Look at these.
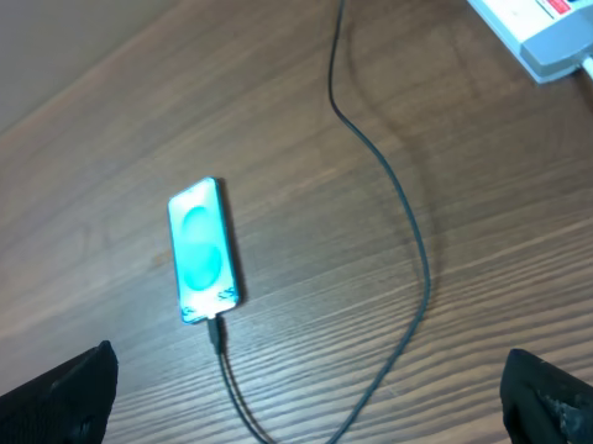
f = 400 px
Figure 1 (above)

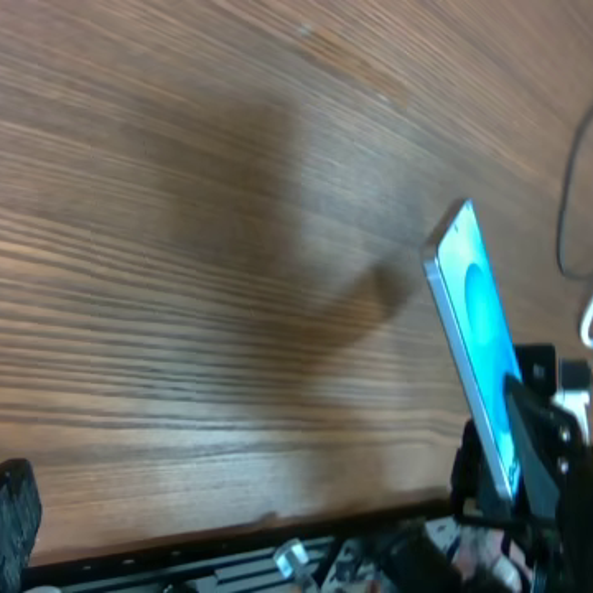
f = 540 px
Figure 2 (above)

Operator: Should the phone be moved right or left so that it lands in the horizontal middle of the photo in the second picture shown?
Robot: left
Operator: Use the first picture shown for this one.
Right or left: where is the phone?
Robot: left
